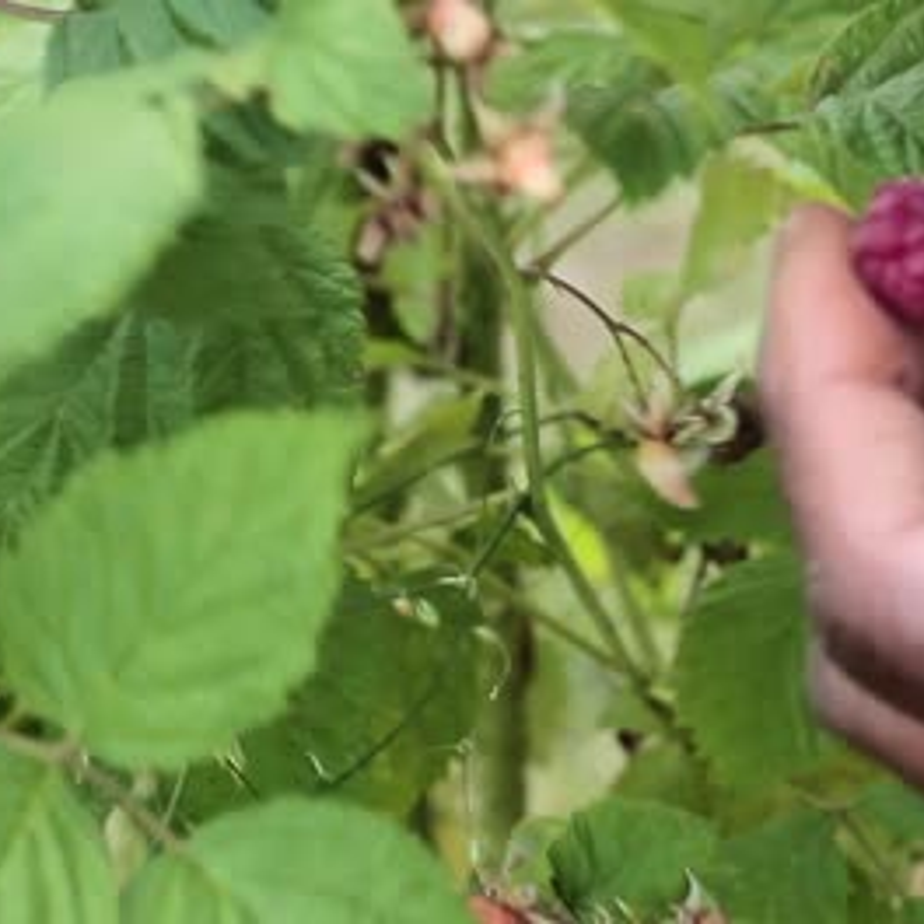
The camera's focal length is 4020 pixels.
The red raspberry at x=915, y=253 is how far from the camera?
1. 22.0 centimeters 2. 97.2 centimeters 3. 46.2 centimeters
3
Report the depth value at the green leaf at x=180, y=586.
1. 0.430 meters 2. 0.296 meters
1
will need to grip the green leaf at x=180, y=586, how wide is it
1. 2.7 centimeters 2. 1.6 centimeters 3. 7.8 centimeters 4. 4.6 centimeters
4
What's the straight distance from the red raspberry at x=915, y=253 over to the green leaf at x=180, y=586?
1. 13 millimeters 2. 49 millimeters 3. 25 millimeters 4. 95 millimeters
4
